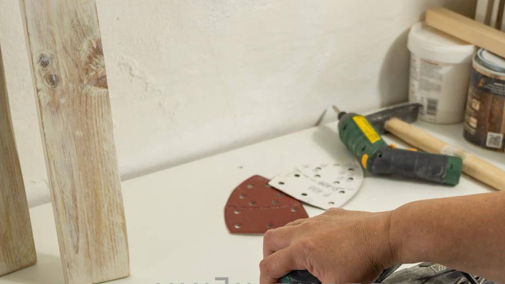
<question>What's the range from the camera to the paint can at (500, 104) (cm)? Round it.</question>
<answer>Approx. 130 cm</answer>
